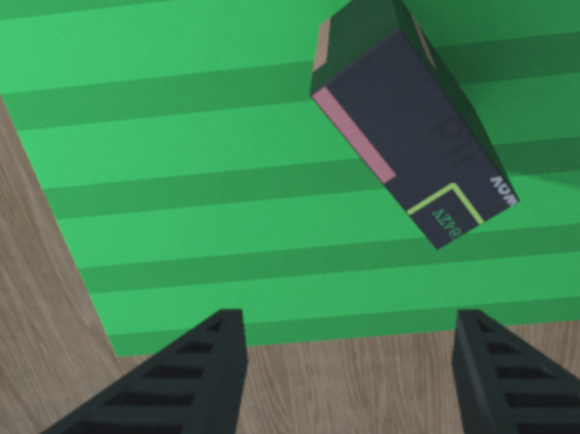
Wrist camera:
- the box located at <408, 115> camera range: 8.2 in
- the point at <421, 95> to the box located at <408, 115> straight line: 0.3 in
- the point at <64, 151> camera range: 13.4 in
